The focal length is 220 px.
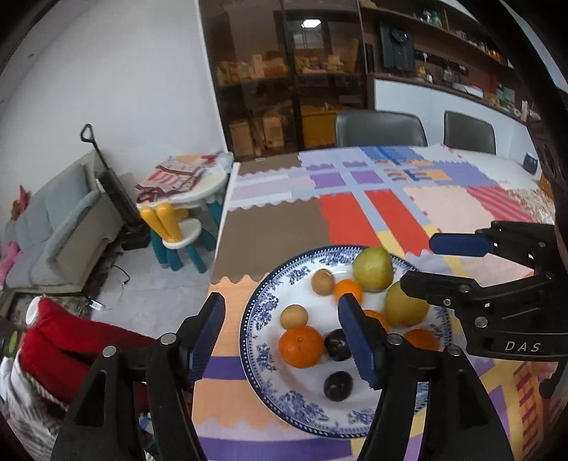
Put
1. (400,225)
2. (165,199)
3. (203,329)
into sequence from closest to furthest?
(203,329) < (400,225) < (165,199)

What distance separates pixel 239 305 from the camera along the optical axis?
23.8cm

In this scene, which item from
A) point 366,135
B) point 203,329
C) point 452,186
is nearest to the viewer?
point 203,329

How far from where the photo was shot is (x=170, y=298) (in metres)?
1.153

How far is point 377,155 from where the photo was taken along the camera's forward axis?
20.85 inches

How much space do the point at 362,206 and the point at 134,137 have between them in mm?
1703

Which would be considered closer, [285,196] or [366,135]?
[285,196]

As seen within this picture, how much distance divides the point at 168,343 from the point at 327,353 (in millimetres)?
156

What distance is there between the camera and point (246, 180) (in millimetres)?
486

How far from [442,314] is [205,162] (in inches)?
53.54

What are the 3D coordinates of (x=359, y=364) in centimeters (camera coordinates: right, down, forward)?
(3.3, 5.1, 7.6)

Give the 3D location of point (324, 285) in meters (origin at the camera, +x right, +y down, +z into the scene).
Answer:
(0.045, 0.046, 0.222)

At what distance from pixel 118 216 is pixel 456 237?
85.38 inches

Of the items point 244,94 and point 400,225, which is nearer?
point 400,225

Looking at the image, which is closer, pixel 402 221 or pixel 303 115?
pixel 402 221

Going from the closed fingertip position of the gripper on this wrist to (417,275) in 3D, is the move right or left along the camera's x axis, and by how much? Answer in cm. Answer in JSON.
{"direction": "right", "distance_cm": 8.8}

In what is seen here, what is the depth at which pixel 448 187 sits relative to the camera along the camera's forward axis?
0.381 m

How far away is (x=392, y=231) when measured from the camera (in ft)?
0.984

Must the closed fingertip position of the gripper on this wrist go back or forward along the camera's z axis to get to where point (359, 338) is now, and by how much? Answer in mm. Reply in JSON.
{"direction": "back", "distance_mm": 48}

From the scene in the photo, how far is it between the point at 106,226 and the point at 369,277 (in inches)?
77.82

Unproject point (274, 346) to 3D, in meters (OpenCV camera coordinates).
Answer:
(-0.006, 0.101, 0.192)

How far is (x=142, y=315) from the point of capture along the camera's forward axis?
1069 millimetres

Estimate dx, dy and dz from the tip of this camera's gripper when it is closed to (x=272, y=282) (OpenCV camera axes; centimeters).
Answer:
(-1.0, 1.2, 11.3)

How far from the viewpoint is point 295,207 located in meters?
0.376

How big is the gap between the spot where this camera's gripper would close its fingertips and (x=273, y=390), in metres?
0.096

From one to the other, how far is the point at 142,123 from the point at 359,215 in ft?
5.412

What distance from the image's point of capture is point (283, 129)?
1.189m
